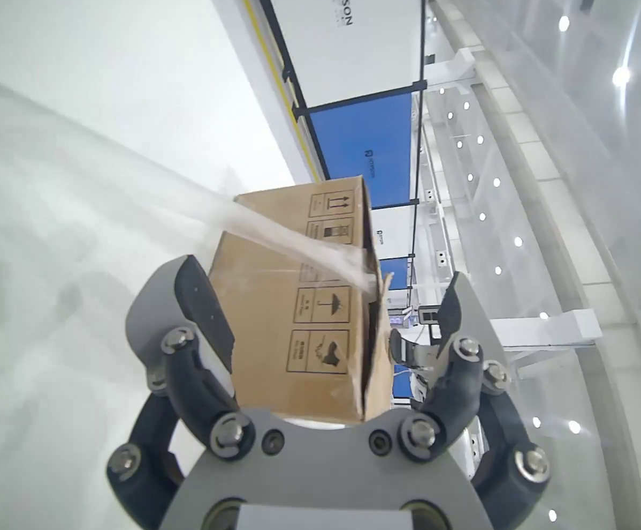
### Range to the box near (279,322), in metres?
roughly 0.222 m

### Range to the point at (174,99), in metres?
roughly 0.243 m

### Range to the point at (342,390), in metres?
roughly 0.183 m

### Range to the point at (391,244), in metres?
roughly 4.173 m

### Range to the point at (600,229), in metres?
roughly 4.016 m

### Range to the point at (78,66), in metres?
roughly 0.158 m

